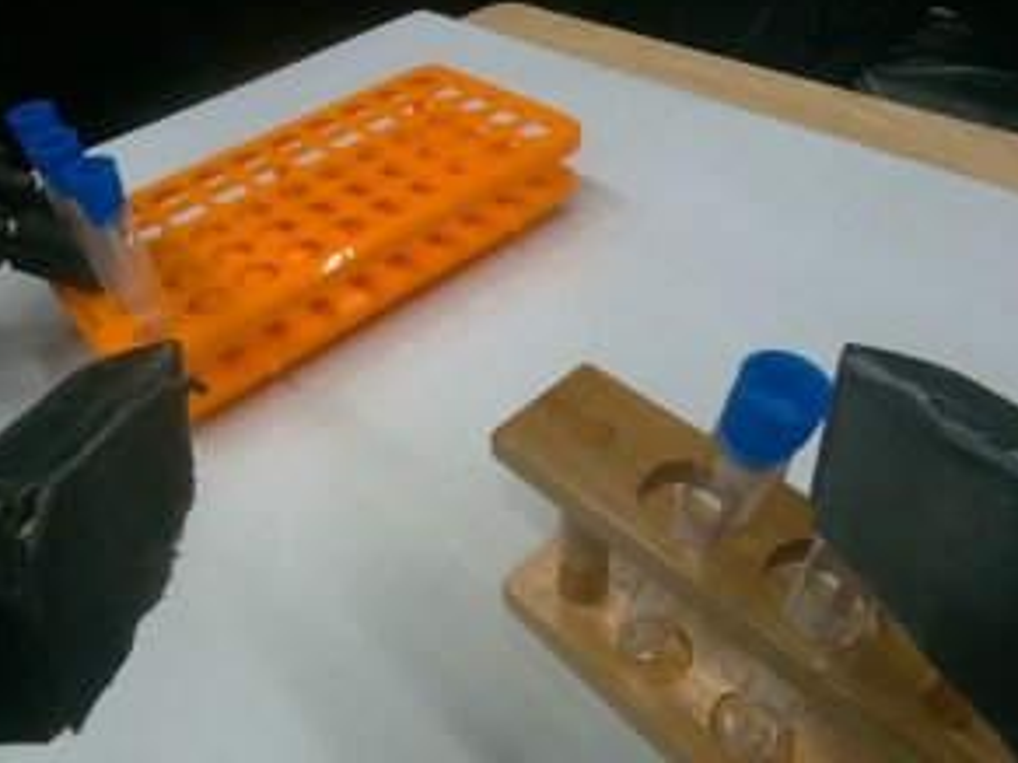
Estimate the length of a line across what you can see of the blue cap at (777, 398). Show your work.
Real span ≈ 2.1 cm
Edges: (746, 463), (797, 359)
Apparent span = √((797 − 746)² + (463 − 359)²) = 116 px
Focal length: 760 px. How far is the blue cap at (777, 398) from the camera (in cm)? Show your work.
Depth = focal length × real span ÷ apparent span = 760 × 2.1 ÷ 116 = 13.8 cm
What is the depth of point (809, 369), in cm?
13.4
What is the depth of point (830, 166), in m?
0.401
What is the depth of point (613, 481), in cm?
16.9
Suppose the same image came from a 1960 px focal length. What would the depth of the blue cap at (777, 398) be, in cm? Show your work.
Depth = focal length × real span ÷ apparent span = 1960 × 2.1 ÷ 116 = 35.5 cm
